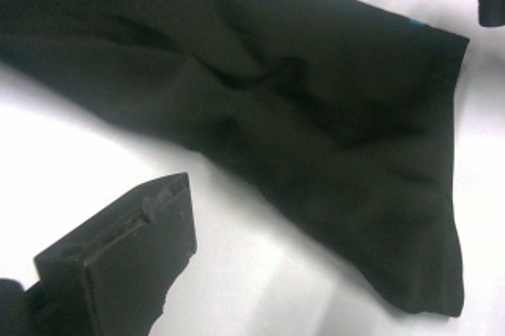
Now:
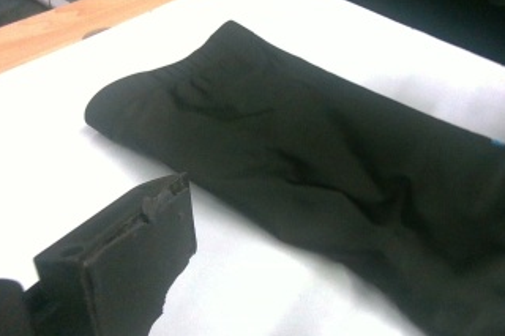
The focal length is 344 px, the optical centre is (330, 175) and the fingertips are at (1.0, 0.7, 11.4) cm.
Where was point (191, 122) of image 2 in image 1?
out of view
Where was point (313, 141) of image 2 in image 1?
[173, 8]
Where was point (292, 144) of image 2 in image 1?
[142, 9]
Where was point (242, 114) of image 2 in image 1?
out of view
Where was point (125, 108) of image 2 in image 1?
out of view
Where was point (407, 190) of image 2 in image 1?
[296, 65]
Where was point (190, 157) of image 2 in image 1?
out of view
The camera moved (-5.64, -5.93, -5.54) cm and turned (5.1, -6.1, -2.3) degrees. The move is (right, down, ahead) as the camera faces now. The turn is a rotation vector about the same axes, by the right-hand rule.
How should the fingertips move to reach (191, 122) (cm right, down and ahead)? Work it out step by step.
Same point in image 1: out of view, so can't triangulate
Depth ≈ 27.2 cm
Right of the camera = (x - centre x) × depth / focal length = (191 - 330) × 27.2 / 344 = -11.0 cm
Down from the camera = (y - centre y) × depth / focal length = (122 - 175) × 27.2 / 344 = -4.2 cm
Offset = (right, down, depth) - fingertips = (-11.0, -4.2, 27.2) - (1.0, 0.7, 11.4) = (-12.0, -4.9, 15.8) cm
If I closed now, would that point be between the fingertips? no
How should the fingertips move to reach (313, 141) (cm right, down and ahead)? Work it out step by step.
Same point in image 1: (173, 8)
Lens distortion: small
Corrected for the turn = (173, 8) rotated by (-5.1, 6.1, 2.3) degrees = (226, 45)
Parallax in y = 45 - 141 = -96 px
Pixels from centre = 45 - 175 = -130 px
Depth = (focal length × move down - pixels from centre × move ahead) / parallax = (344 × (-5.93) - (-130) × (-5.54)) / (-96) = (-2039.92 - 720.2) / (-96) = -2760.12 / (-96) = 28.8 cm
Right of the camera = (x - centre x) × depth / focal length = (313 - 330) × 28.8 / 344 = -1.4 cm
Down from the camera = (y - centre y) × depth / focal length = (141 - 175) × 28.8 / 344 = -2.8 cm
Offset = (right, down, depth) - fingertips = (-1.4, -2.8, 28.8) - (1.0, 0.7, 11.4) = (-2.4, -3.5, 17.4) cm
If I closed now, would that point be between the fingertips? no
